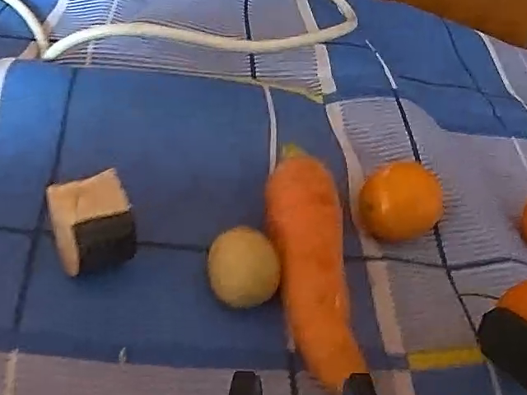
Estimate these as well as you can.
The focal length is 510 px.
> narrower than 4 cm, the small yellowish round fruit? (Y/N)
Y
> Quick one: depth of the cut brown chunk? No need to be exact.
15 cm
> Distance from the carrot @ (312, 266) to the cut brown chunk @ (94, 220)? No need to be exact.
8 cm
